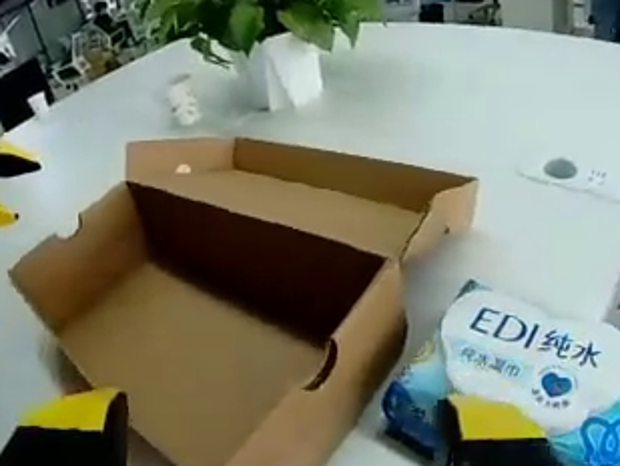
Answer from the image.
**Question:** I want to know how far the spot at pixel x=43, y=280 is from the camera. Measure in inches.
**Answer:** 12.9in

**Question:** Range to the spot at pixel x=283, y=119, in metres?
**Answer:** 0.640m

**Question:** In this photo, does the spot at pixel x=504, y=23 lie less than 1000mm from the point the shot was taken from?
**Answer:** no

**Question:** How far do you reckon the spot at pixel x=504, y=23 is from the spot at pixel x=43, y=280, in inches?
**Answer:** 127.9in

